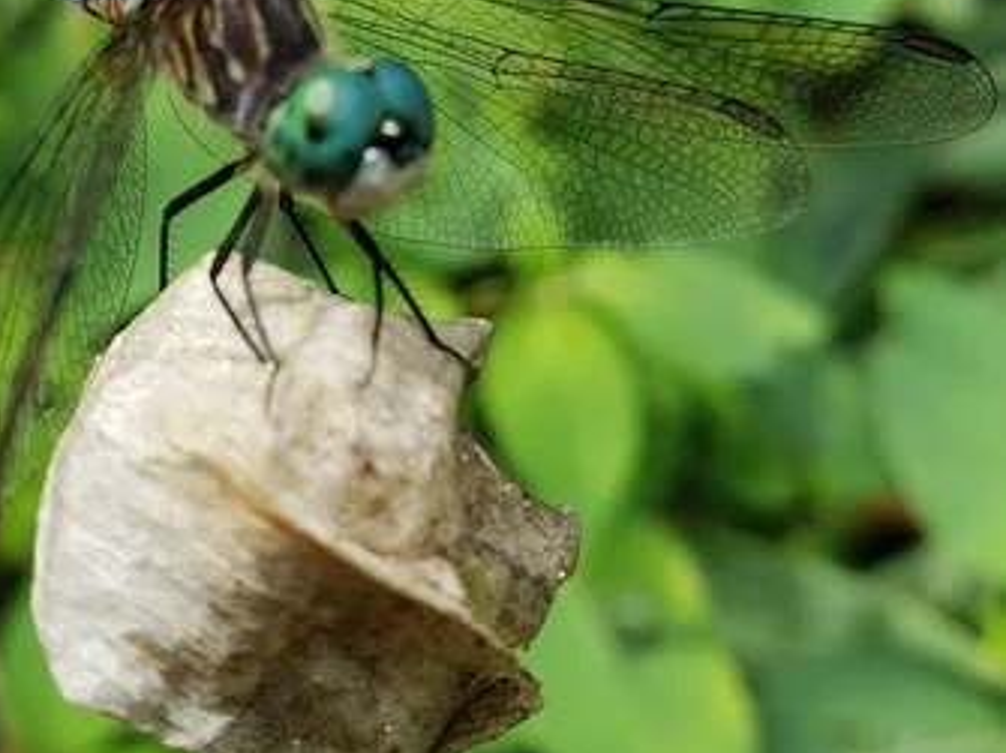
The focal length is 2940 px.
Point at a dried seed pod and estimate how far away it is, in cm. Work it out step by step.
Location: (292, 550)
Opposite edges: (106, 358), (490, 736)
Apparent size = √((490 − 106)² + (736 − 358)²) = 539 px
Actual size ≈ 2.1 cm
Distance = focal length × actual size ÷ apparent size = 2940 × 2.1 ÷ 539 = 11.5 cm
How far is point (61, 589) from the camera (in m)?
0.118
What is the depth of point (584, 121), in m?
0.166
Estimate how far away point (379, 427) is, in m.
0.114
